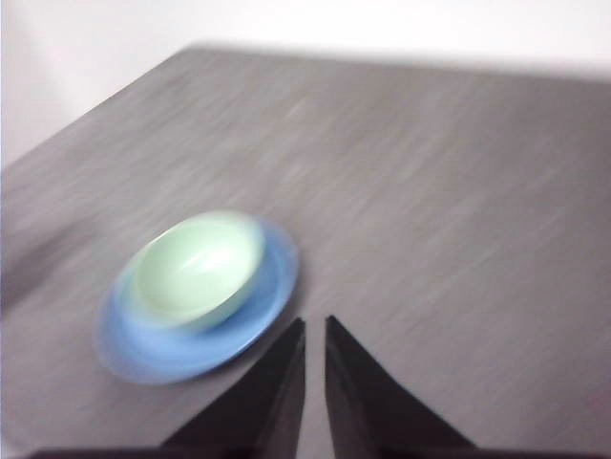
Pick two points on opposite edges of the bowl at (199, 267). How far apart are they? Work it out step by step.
Physical size ≈ 13.6 cm
Edge pixels: (131, 264), (255, 272)
Size in the image = √((255 − 131)² + (272 − 264)²) = 124 px
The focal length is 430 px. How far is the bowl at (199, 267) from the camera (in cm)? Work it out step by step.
Depth = focal length × physical size / size in the image = 430 × 13.6 / 124 = 47.2 cm
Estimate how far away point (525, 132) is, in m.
0.62
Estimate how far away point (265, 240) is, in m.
0.51
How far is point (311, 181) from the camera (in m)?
0.61
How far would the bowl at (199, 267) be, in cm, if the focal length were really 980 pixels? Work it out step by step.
Depth = focal length × physical size / size in the image = 980 × 13.6 / 124 = 107.5 cm
